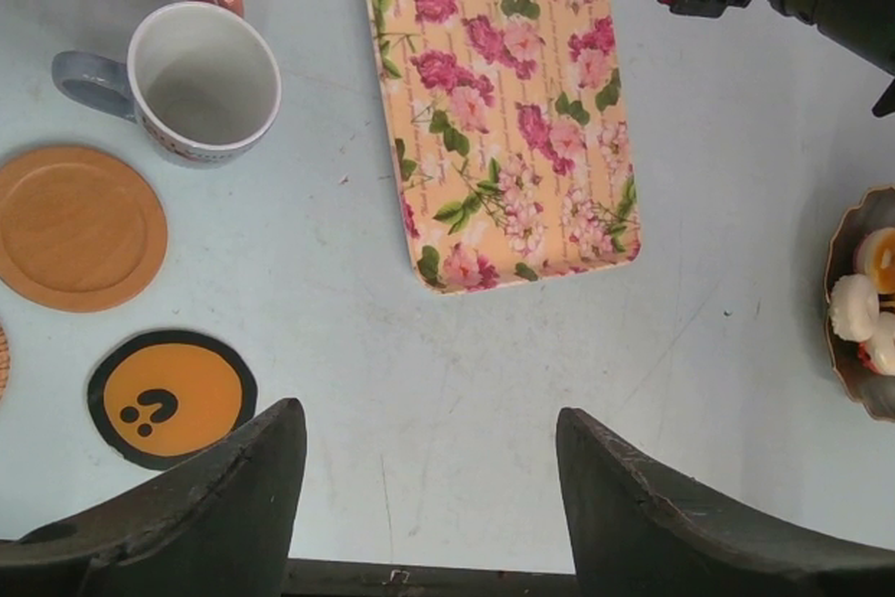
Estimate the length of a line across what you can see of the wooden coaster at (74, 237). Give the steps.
Real size ≈ 8.8 cm
Edge pixels: (72, 147), (72, 310)
Size in pixels = 310 − 147 = 163 px
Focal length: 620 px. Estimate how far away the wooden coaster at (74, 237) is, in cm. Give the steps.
Distance = focal length × real size / size in pixels = 620 × 8.8 / 163 = 33.5 cm
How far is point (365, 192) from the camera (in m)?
0.417
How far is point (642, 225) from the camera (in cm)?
53.6
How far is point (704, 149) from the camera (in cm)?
57.3
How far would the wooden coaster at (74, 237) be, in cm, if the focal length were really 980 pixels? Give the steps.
Distance = focal length × real size / size in pixels = 980 × 8.8 / 163 = 52.9 cm
